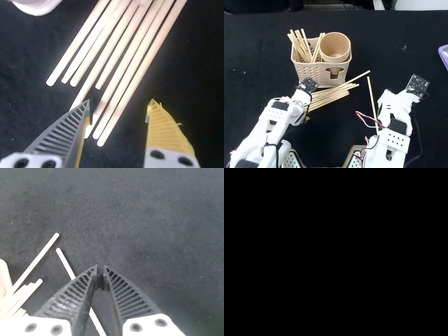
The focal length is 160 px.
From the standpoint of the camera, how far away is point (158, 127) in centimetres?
9.6

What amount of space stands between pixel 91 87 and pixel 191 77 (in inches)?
3.03

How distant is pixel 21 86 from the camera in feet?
0.441

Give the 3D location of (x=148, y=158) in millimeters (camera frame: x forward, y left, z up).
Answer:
(73, -18, -35)

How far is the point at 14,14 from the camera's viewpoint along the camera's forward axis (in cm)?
12.3

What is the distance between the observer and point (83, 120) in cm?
10.6

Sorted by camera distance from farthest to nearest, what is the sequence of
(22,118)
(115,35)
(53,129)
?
(22,118)
(115,35)
(53,129)

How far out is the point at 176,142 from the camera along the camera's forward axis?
84mm

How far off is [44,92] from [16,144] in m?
0.057

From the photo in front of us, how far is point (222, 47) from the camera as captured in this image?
11.3 centimetres

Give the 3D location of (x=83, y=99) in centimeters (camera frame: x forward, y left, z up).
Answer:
(13.1, 2.0, -1.5)

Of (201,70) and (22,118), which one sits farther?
(22,118)

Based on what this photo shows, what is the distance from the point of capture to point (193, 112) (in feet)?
0.411

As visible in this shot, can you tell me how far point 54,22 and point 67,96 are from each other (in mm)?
59

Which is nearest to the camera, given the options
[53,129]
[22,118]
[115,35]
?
[53,129]

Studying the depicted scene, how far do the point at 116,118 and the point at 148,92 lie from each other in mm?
34

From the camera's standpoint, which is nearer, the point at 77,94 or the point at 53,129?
the point at 53,129

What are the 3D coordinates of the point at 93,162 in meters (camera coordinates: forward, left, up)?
(0.142, 0.012, -0.071)

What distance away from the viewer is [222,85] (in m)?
0.119

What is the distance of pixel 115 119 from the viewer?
0.430 feet

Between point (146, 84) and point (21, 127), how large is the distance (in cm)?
11.5

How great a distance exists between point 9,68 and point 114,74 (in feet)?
0.286

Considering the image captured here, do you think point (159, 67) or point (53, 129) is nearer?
point (53, 129)
